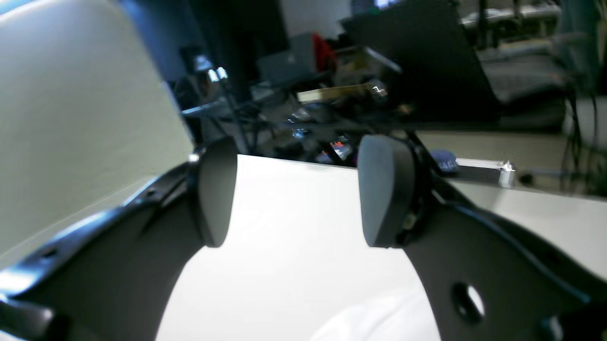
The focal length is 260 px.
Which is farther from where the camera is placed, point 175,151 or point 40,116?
point 175,151

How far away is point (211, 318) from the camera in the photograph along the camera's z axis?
1.156 ft

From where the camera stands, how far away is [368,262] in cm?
36.5

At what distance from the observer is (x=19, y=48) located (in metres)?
0.423

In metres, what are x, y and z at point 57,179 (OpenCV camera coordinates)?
(-0.471, 0.011, 0.476)

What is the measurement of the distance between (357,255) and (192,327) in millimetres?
249

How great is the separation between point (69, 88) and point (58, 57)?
55 mm

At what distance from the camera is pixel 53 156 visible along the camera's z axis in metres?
0.468

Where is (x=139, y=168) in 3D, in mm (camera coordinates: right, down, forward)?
(-382, -11, 580)

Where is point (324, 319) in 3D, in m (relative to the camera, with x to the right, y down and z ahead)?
(0.018, 0.175, 0.307)

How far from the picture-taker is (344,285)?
34.2 centimetres

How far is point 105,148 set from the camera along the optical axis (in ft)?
1.732

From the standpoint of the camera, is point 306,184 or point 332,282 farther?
point 306,184

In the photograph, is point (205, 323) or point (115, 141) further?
point (115, 141)

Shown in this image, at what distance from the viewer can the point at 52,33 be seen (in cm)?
45.2

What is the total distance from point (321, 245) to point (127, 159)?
0.463 m

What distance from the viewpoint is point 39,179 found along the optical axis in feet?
1.498

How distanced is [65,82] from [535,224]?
0.802m

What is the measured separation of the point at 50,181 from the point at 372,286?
592 millimetres

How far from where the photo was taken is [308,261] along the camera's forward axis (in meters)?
0.400

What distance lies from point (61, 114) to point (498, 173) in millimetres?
808
